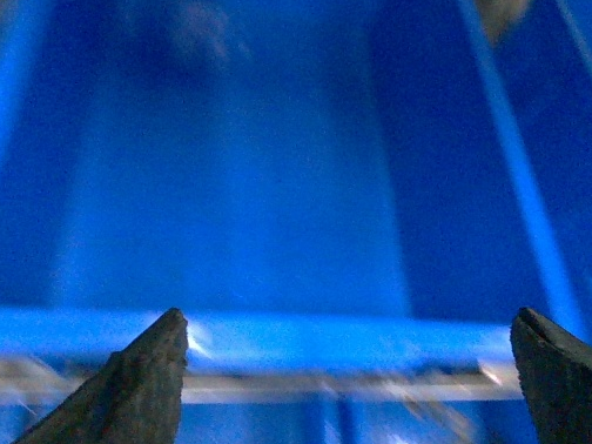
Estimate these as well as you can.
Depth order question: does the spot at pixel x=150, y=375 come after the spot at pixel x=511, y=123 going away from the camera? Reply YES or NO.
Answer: NO
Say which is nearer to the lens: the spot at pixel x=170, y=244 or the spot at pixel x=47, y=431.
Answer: the spot at pixel x=47, y=431
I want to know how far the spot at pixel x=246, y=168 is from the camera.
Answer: about 18.2 inches
